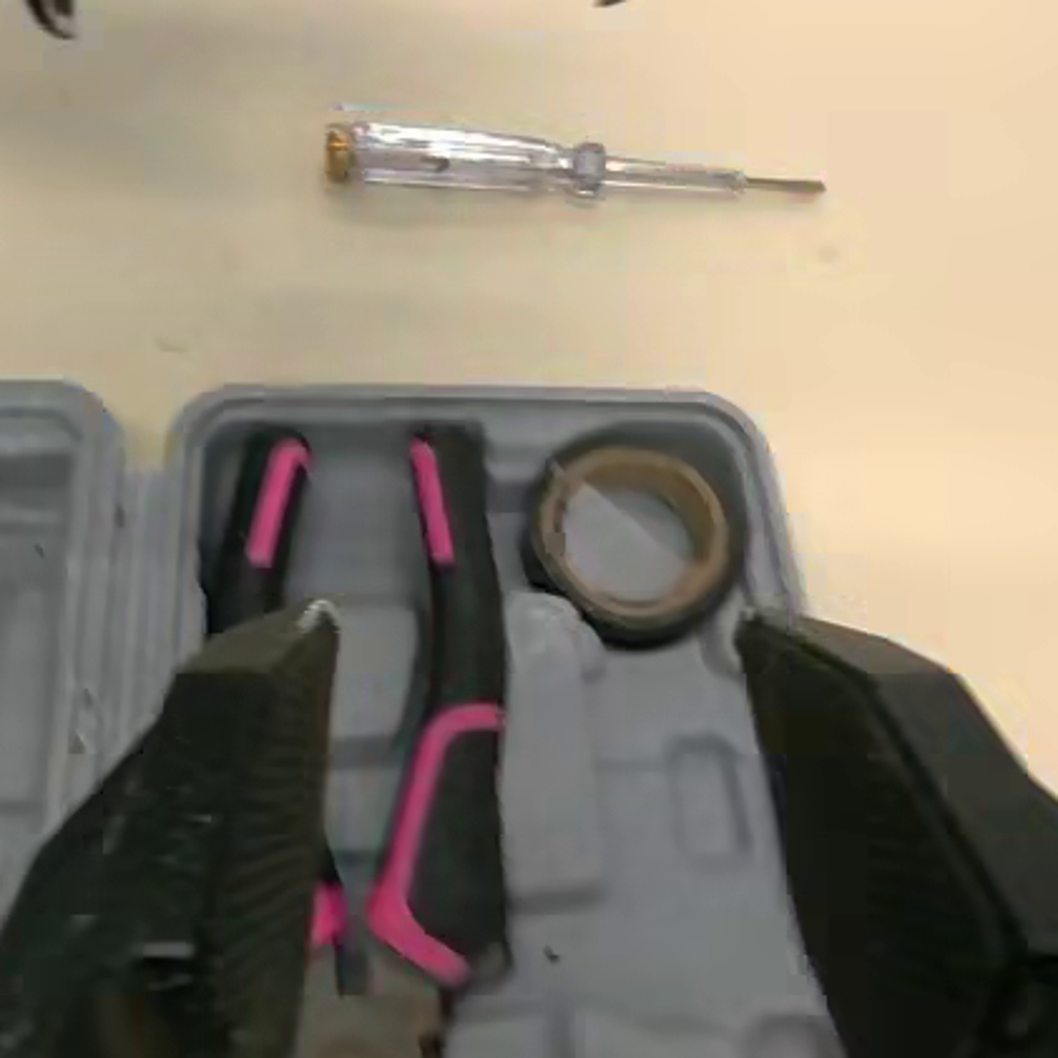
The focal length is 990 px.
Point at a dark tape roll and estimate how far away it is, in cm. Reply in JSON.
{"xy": [601, 463], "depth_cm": 20.1}
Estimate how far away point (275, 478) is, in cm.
18.7
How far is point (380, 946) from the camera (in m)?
0.158
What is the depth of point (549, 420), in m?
0.202
